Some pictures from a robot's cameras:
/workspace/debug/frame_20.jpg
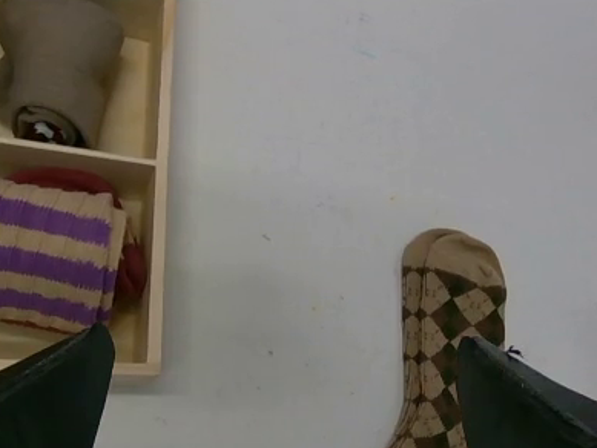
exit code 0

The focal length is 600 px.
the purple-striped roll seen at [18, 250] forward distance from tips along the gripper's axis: 9.7 cm.
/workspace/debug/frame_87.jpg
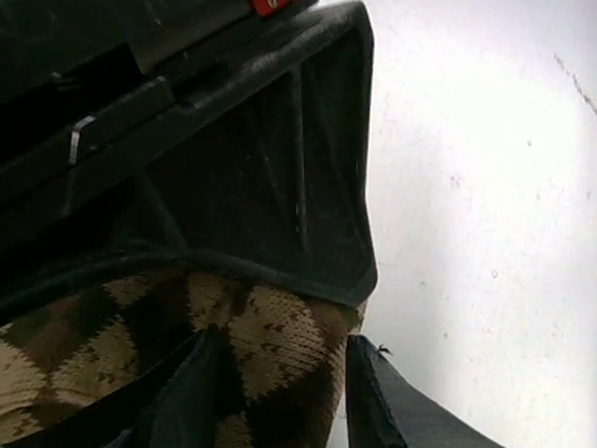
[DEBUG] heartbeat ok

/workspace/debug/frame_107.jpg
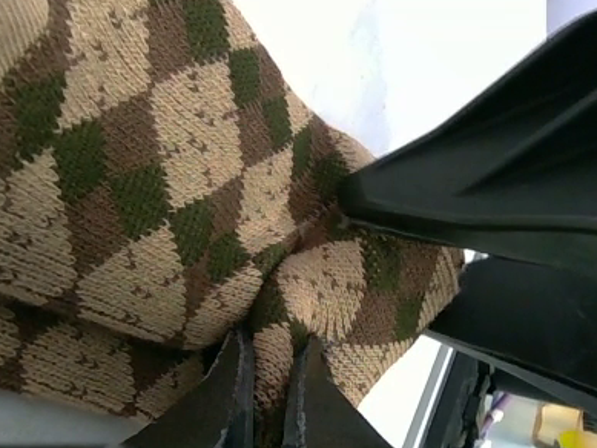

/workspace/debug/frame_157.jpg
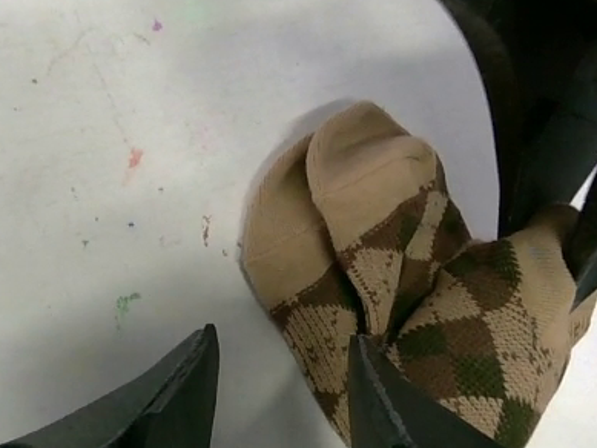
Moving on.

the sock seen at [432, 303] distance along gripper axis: 2.9 cm.
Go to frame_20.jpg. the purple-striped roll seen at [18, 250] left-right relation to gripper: Left.
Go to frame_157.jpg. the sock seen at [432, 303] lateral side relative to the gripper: Right.
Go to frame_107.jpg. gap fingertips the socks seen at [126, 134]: 6.7 cm.
